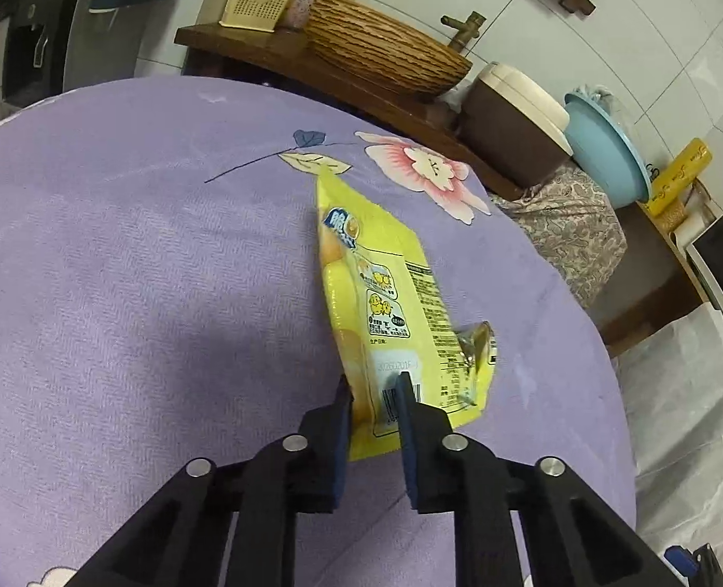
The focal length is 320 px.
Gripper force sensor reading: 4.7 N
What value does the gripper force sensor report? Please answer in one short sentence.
The gripper force sensor reports 4.7 N.
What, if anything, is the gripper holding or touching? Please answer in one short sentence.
The gripper appears to be holding the yellow wrapper between its fingers.
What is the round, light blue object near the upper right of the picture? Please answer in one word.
Basin
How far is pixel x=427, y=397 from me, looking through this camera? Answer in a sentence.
The camera sees pixel x=427, y=397 at a depth of 12.7 centimeters.
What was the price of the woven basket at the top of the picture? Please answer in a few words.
Cannot be determined from the photo.
